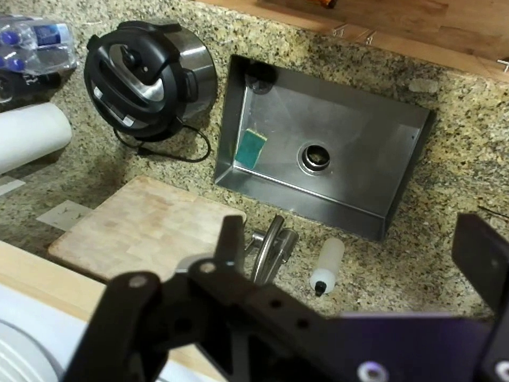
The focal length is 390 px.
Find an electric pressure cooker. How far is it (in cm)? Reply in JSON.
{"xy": [148, 80], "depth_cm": 79.0}
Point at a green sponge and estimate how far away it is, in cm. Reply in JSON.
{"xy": [251, 149], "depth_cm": 122.0}
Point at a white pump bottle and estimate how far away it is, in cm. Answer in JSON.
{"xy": [330, 259], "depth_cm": 103.1}
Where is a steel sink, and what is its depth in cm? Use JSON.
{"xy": [372, 149], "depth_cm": 110.9}
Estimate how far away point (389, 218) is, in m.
1.074
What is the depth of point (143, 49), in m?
0.767
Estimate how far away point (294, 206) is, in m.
1.143
